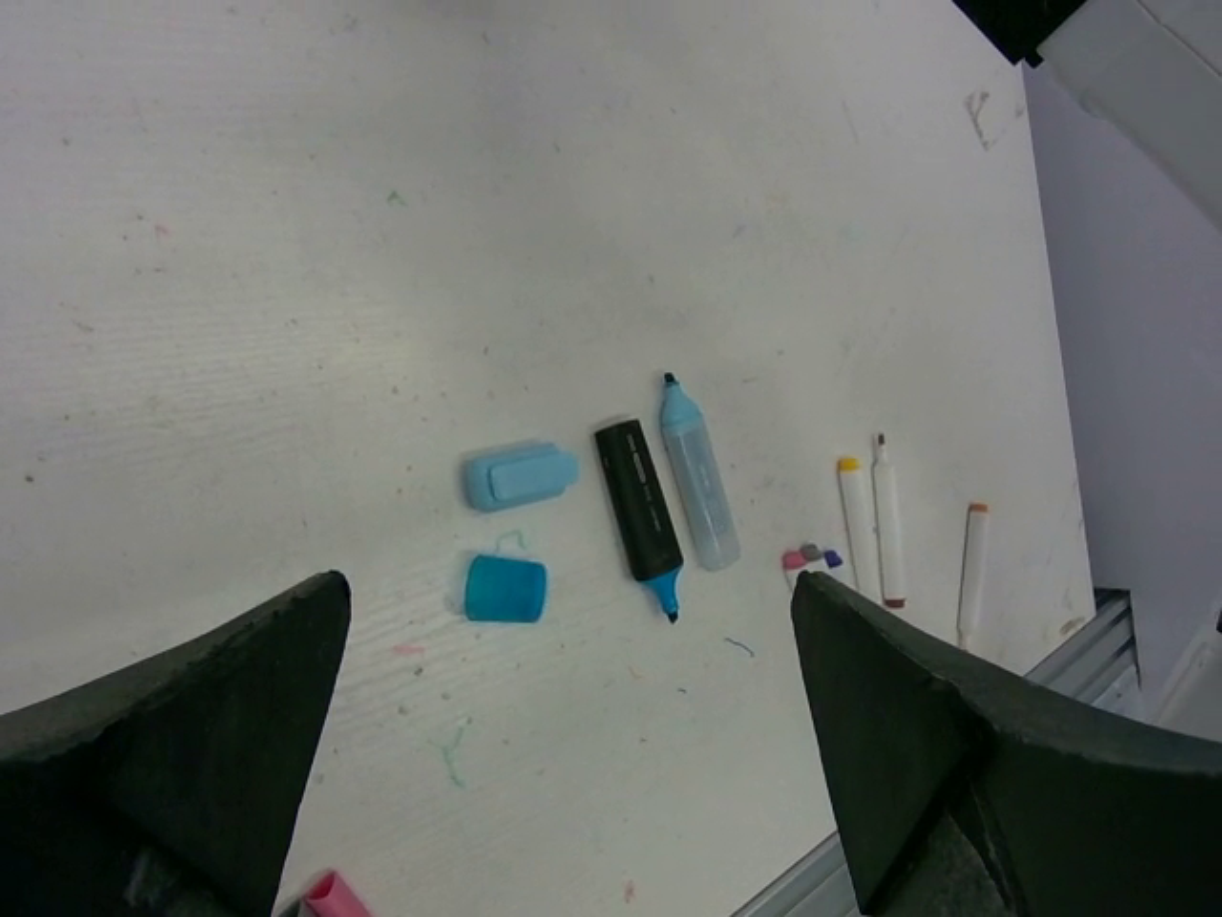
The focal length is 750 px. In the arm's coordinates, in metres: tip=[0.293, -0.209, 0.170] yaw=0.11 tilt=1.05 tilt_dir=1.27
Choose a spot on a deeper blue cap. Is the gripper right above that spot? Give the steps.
Deeper blue cap: at (506, 589)
Going straight down, the gripper lands at: (350, 554)
Error right in the picture ≈ 0.061 m
Error up in the picture ≈ -0.015 m
Picture right, in the arm's axes = (cos(yaw), sin(yaw)) = (cos(0.11), sin(0.11)) = (0.994, 0.110)
Picture up, in the arm's axes = (-sin(yaw), cos(yaw)) = (-0.110, 0.994)
Move = error right · picture right + error up · picture up = 0.061 · (0.994, 0.110) + (-0.015) · (-0.110, 0.994) = (0.062, -0.008) m
New position = tip + move = (0.293, -0.209) + (0.062, -0.008) = (0.355, -0.217) m
Distance to move = √(0.062² + (-0.008)²) = 0.063 m
Lined up (within 0.02 m)? 0.063 ≥ 0.02, so no
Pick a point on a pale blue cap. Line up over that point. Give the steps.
Pale blue cap: at (520, 474)
Going straight down, the gripper lands at: (350, 554)
Error right in the picture ≈ 0.063 m
Error up in the picture ≈ 0.032 m
Picture right, in the arm's axes = (cos(yaw), sin(yaw)) = (cos(0.11), sin(0.11)) = (0.994, 0.110)
Picture up, in the arm's axes = (-sin(yaw), cos(yaw)) = (-0.110, 0.994)
Move = error right · picture right + error up · picture up = 0.063 · (0.994, 0.110) + 0.032 · (-0.110, 0.994) = (0.059, 0.039) m
New position = tip + move = (0.293, -0.209) + (0.059, 0.039) = (0.352, -0.170) m
Distance to move = √(0.059² + 0.039²) = 0.071 m
Lined up already (within 0.02 m)? 0.071 ≥ 0.02, so no
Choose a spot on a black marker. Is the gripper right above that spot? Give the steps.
Black marker: at (638, 501)
Going straight down, the gripper lands at: (350, 554)
Error right in the picture ≈ 0.127 m
Error up in the picture ≈ 0.022 m
Picture right, in the arm's axes = (cos(yaw), sin(yaw)) = (cos(0.11), sin(0.11)) = (0.994, 0.110)
Picture up, in the arm's axes = (-sin(yaw), cos(yaw)) = (-0.110, 0.994)
Move = error right · picture right + error up · picture up = 0.127 · (0.994, 0.110) + 0.022 · (-0.110, 0.994) = (0.124, 0.036) m
New position = tip + move = (0.293, -0.209) + (0.124, 0.036) = (0.417, -0.173) m
Distance to move = √(0.124² + 0.036²) = 0.129 m
Lined up (within 0.02 m)? 0.129 ≥ 0.02, so no
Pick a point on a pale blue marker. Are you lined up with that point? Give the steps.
Pale blue marker: at (699, 488)
Going straight down, the gripper lands at: (350, 554)
Error right in the picture ≈ 0.165 m
Error up in the picture ≈ 0.030 m
Picture right, in the arm's axes = (cos(yaw), sin(yaw)) = (cos(0.11), sin(0.11)) = (0.994, 0.110)
Picture up, in the arm's axes = (-sin(yaw), cos(yaw)) = (-0.110, 0.994)
Move = error right · picture right + error up · picture up = 0.165 · (0.994, 0.110) + 0.030 · (-0.110, 0.994) = (0.161, 0.048) m
New position = tip + move = (0.293, -0.209) + (0.161, 0.048) = (0.454, -0.161) m
Distance to move = √(0.161² + 0.048²) = 0.168 m
Lined up (within 0.02 m)? 0.168 ≥ 0.02, so no
